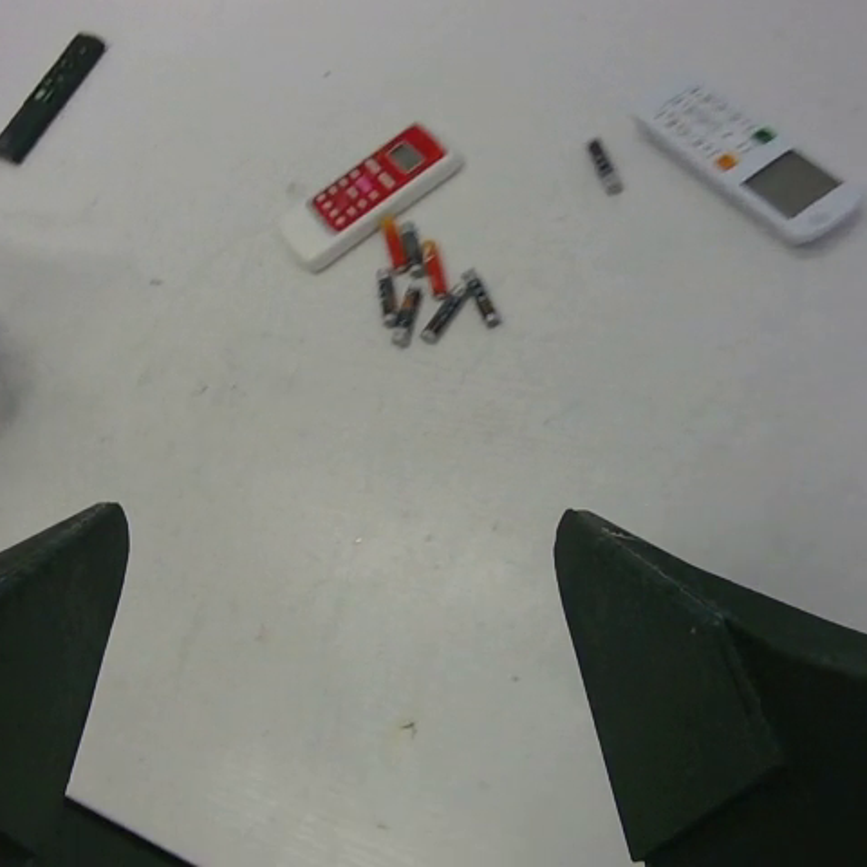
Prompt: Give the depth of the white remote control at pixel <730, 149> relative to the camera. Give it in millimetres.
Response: ~411 millimetres

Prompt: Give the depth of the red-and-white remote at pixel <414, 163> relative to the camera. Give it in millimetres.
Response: ~489 millimetres

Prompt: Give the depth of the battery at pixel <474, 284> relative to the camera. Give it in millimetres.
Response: ~448 millimetres

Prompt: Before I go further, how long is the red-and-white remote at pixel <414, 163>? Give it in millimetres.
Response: ~127 millimetres

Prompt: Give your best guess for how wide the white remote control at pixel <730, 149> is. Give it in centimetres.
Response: ~4.9 centimetres

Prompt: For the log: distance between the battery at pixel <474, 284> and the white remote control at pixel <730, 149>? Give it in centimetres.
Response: ~16.6 centimetres

